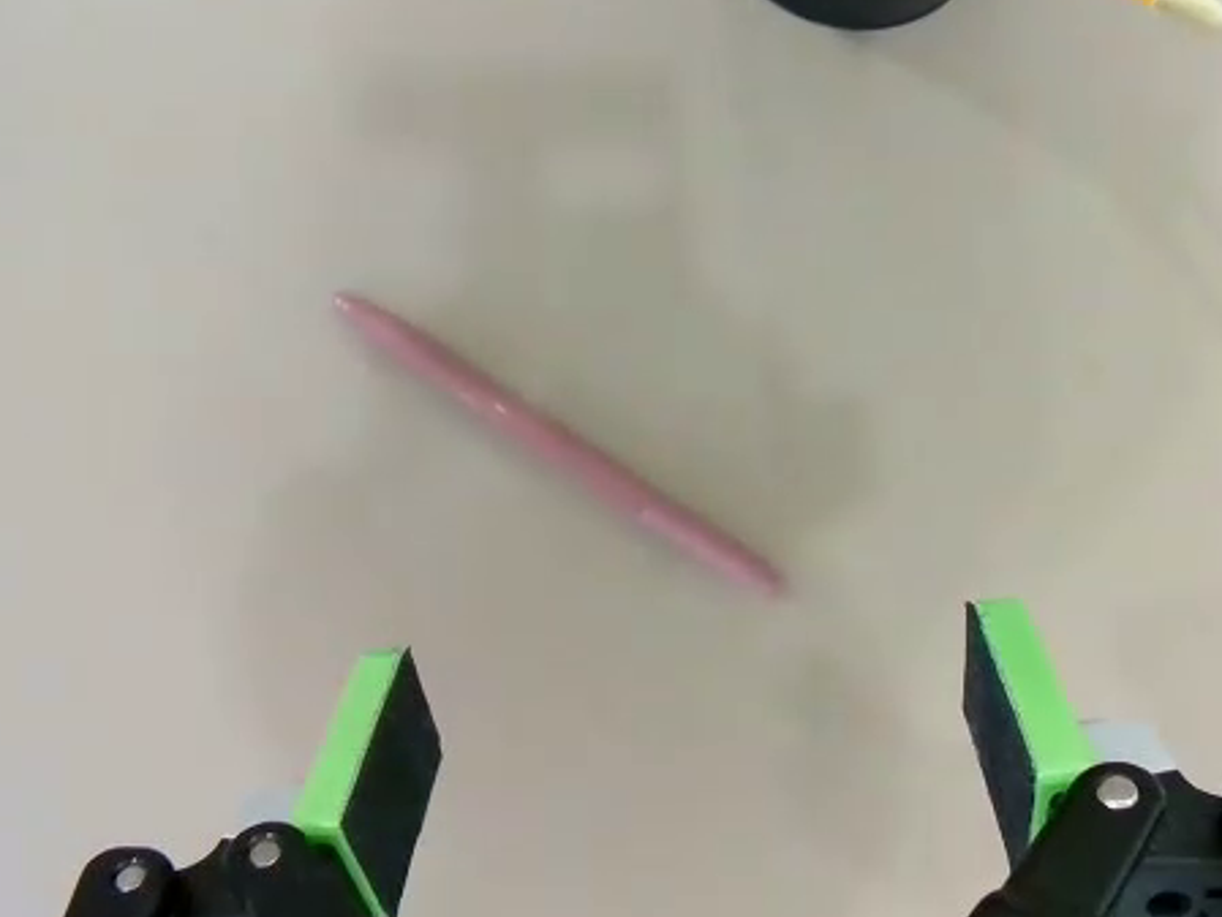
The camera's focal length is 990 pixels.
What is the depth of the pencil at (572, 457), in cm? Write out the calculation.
Physical span ≈ 14.3 cm
Edge pixels: (335, 299), (774, 592)
Span in the image = √((774 − 335)² + (592 − 299)²) = 528 px
Depth = focal length × physical span ÷ span in the image = 990 × 14.3 ÷ 528 = 26.8 cm
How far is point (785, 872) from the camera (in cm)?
28.7
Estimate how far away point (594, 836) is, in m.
0.278
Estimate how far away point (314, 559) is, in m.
0.259
